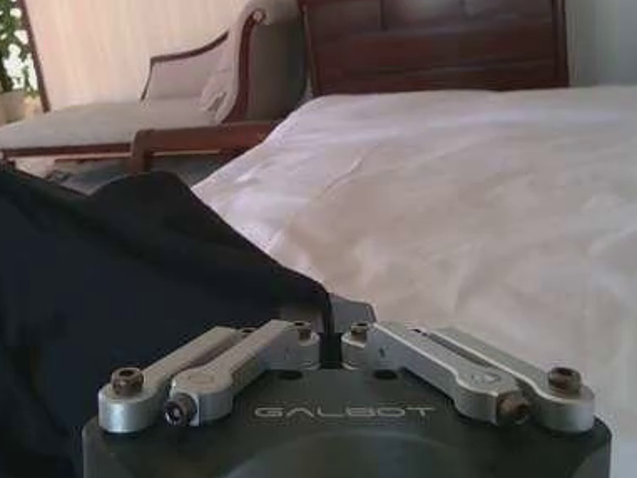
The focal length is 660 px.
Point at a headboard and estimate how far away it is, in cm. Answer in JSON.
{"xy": [482, 25], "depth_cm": 276.9}
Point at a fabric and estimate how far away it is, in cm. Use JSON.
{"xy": [94, 124], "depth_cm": 347.8}
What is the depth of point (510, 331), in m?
0.494
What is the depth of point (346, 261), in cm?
66.2
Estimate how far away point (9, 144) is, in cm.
365.9
